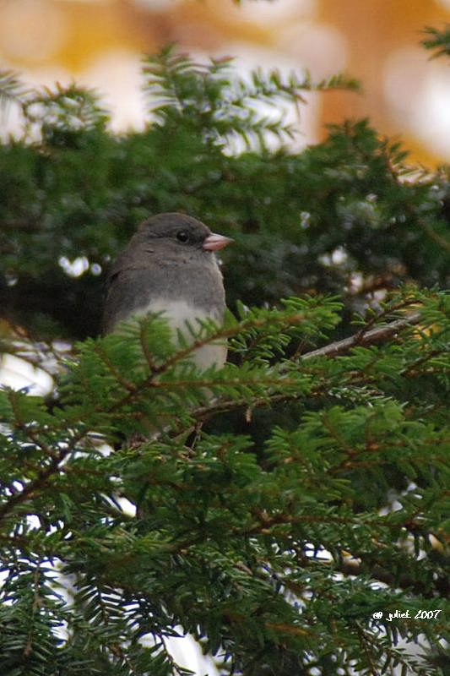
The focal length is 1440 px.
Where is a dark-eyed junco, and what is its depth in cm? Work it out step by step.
Position in the image: (170, 279)
Edge pixels: (144, 221), (208, 365)
Apparent size = √((208 - 144)² + (365 - 221)²) = 158 px
Actual size ≈ 7.5 cm
Depth = focal length × actual size / apparent size = 1440 × 7.5 / 158 = 68.4 cm
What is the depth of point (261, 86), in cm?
61.2
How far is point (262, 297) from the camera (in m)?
0.651
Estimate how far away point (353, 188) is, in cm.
63.0
